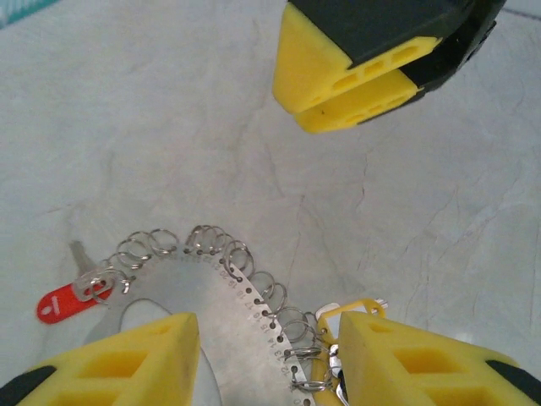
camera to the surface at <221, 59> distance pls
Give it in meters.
around 0.392m
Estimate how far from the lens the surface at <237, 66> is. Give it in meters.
around 0.387m
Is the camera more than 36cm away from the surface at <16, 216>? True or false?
false
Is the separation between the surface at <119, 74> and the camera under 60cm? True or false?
true
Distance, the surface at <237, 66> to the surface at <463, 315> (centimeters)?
around 33.3cm
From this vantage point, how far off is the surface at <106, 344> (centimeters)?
around 7.1cm
